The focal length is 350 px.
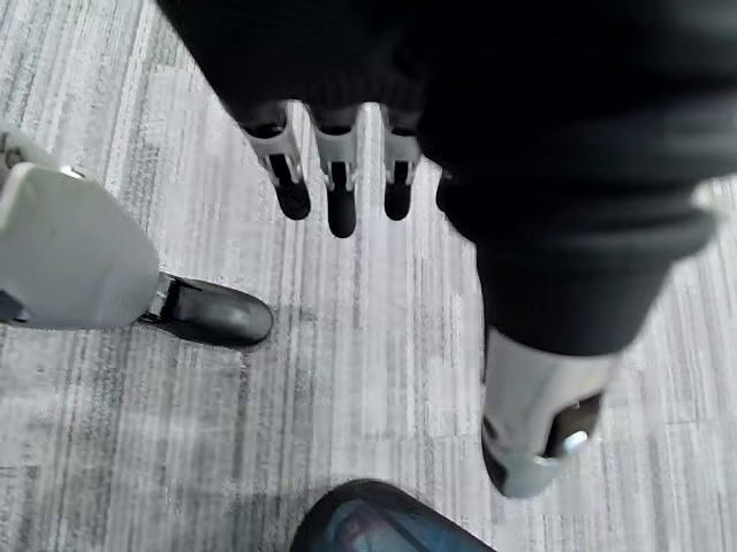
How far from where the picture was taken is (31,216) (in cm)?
11.3

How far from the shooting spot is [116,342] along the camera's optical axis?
39.0 cm

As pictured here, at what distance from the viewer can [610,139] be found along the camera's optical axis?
0.141 feet

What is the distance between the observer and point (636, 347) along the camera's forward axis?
2.093ft

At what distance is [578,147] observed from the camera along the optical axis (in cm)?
4.4

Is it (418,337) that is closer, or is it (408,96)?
(408,96)

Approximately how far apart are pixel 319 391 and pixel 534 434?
0.41m

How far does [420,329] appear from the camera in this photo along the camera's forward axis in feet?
1.66

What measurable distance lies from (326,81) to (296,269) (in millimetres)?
404

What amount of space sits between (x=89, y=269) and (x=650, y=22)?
19.3 cm

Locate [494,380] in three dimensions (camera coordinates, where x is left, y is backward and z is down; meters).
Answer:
(-0.022, -0.065, 0.018)

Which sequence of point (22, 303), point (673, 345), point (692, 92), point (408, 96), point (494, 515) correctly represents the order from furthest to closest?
point (673, 345) → point (494, 515) → point (22, 303) → point (408, 96) → point (692, 92)

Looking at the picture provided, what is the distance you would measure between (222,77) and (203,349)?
1.306ft

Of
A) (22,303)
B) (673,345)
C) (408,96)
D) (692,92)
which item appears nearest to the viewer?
(692,92)

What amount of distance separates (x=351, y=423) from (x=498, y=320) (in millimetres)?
429

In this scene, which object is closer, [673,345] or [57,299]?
[57,299]

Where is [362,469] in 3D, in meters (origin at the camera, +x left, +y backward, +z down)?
(0.021, -0.441, 0.234)

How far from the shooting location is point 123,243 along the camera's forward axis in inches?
6.82

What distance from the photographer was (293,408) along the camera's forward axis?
0.43m

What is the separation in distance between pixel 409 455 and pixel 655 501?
1.559 feet

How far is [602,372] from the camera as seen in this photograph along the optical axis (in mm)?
56

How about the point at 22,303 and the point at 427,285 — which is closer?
the point at 22,303

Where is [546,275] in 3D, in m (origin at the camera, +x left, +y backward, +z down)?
(-0.025, -0.051, -0.002)
